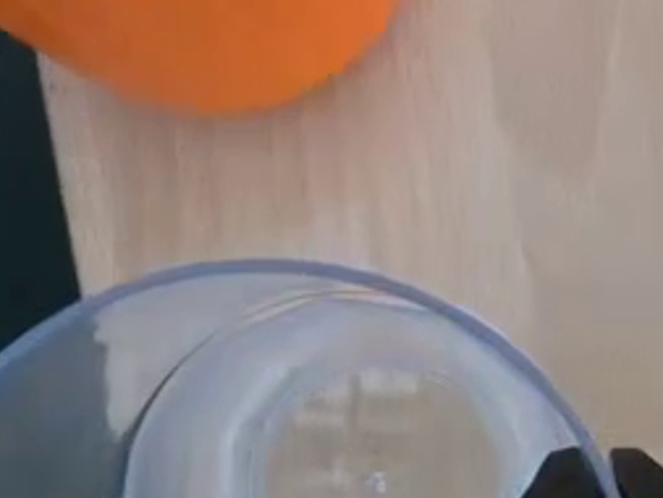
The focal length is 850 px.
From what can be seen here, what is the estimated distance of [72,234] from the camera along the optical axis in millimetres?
190

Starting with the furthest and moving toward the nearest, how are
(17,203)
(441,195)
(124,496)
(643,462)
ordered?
1. (17,203)
2. (441,195)
3. (124,496)
4. (643,462)

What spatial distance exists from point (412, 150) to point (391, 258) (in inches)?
0.89

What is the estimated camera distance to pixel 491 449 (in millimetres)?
162

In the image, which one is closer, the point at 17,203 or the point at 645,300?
the point at 645,300

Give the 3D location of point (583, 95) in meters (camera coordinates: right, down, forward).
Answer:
(0.053, -0.032, 0.176)

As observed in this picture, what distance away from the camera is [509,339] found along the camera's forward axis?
0.558 ft

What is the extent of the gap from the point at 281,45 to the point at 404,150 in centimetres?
4.3

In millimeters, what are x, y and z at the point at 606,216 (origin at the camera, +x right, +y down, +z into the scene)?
(57, -7, 172)

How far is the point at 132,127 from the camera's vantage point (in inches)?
7.36

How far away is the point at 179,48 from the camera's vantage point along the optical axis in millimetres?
133

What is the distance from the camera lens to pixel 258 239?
0.18 m

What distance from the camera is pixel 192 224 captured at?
0.601 feet

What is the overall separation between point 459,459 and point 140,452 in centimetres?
5.8

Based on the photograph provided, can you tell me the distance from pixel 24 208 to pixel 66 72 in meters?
0.03

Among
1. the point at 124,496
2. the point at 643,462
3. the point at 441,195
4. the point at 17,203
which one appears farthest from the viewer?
the point at 17,203

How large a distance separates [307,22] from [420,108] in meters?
0.04

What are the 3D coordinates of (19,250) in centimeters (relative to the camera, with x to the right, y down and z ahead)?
(-6.5, 0.1, 19.9)

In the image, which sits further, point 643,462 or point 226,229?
point 226,229

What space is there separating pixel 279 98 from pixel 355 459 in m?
0.07

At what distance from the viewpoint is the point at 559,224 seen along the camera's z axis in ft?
0.57

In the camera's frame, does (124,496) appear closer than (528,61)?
Yes

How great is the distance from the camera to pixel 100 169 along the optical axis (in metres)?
0.19
